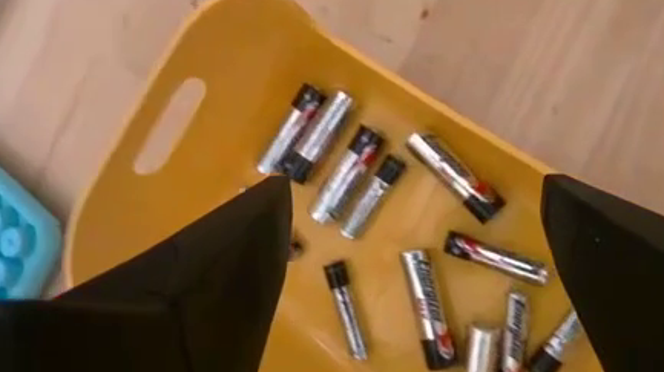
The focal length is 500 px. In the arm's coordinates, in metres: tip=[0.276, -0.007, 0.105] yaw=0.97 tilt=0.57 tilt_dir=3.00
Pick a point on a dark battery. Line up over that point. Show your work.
Dark battery: at (462, 245)
Going straight down, the gripper lands at: (462, 198)
Offset right in the image ≈ -0.001 m
Offset up in the image ≈ -0.019 m
Image right, in the arm's axes = (cos(yaw), sin(yaw)) = (cos(0.97), sin(0.97)) = (0.565, 0.825)
Image up, in the arm's axes = (-sin(yaw), cos(yaw)) = (-0.825, 0.565)
Move = offset right × image right + offset up × image up = -0.001 × (0.565, 0.825) + (-0.019) × (-0.825, 0.565) = (0.015, -0.012) m
Goal = tip + move = (0.276, -0.007) + (0.015, -0.012) = (0.291, -0.019) m
Distance to move = √(0.015² + (-0.012)²) = 0.019 m
Already lined up (within 0.02 m)? 0.019 < 0.02, so yes
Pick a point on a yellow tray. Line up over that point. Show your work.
Yellow tray: at (253, 46)
Going straight down, the gripper lands at: (462, 198)
Offset right in the image ≈ -0.078 m
Offset up in the image ≈ 0.061 m
Image right, in the arm's axes = (cos(yaw), sin(yaw)) = (cos(0.97), sin(0.97)) = (0.565, 0.825)
Image up, in the arm's axes = (-sin(yaw), cos(yaw)) = (-0.825, 0.565)
Move = offset right × image right + offset up × image up = -0.078 × (0.565, 0.825) + 0.061 × (-0.825, 0.565) = (-0.094, -0.030) m
Goal = tip + move = (0.276, -0.007) + (-0.094, -0.030) = (0.182, -0.037) m
Distance to move = √((-0.094)² + (-0.030)²) = 0.099 m
Already lined up (within 0.02 m)? 0.099 ≥ 0.02, so no
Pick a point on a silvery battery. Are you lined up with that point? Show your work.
Silvery battery: at (308, 100)
Going straight down, the gripper lands at: (462, 198)
Offset right in the image ≈ -0.066 m
Offset up in the image ≈ 0.043 m
Image right, in the arm's axes = (cos(yaw), sin(yaw)) = (cos(0.97), sin(0.97)) = (0.565, 0.825)
Image up, in the arm's axes = (-sin(yaw), cos(yaw)) = (-0.825, 0.565)
Move = offset right × image right + offset up × image up = -0.066 × (0.565, 0.825) + 0.043 × (-0.825, 0.565) = (-0.073, -0.030) m
Goal = tip + move = (0.276, -0.007) + (-0.073, -0.030) = (0.203, -0.037) m
Distance to move = √((-0.073)² + (-0.030)²) = 0.079 m
Lined up (within 0.02 m)? 0.079 ≥ 0.02, so no
